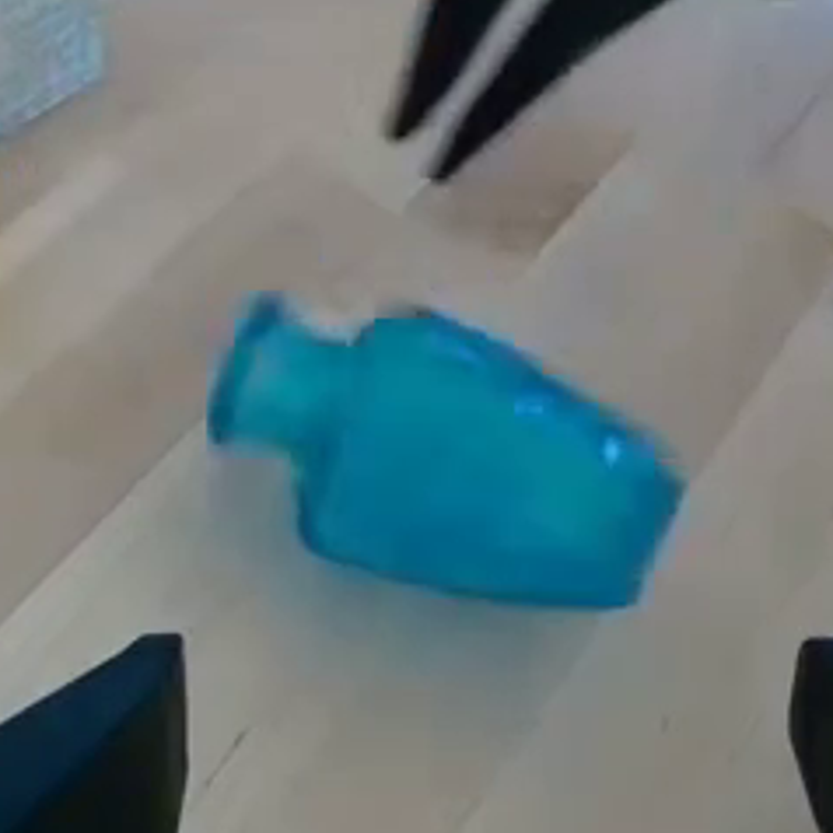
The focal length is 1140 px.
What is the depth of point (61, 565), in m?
0.338
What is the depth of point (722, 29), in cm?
49.3
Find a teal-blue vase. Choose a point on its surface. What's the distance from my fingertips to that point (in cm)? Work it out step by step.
Where the fingertips would meet: pixel (489, 682), depth: about 11.0 cm
Teal-blue vase: pixel (488, 488), depth: about 28.7 cm
Forward = object depth - fingertip depth = 28.7 - 11.0 = 17.7 cm
Right of the fingertips: about 1.6 cm
Down from the fingertips: about -1.8 cm
Distance = sqrt(forward^2 + right^2 + down^2) = sqrt(17.7^2 + 1.6^2 + (-1.8)^2) = 17.9 cm
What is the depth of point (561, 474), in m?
0.285
